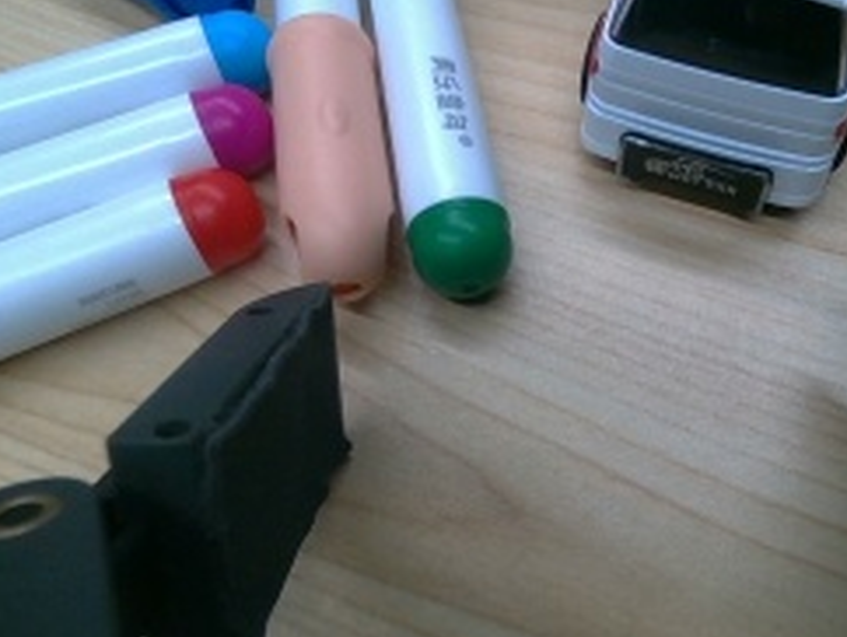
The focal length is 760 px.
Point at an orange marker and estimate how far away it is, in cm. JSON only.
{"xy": [334, 194], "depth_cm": 10.5}
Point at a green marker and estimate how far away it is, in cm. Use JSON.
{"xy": [460, 239], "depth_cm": 10.3}
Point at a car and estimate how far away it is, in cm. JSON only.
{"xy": [733, 36], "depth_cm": 10.8}
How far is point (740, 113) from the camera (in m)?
0.11
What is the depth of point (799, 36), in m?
0.10
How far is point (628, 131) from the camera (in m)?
0.12
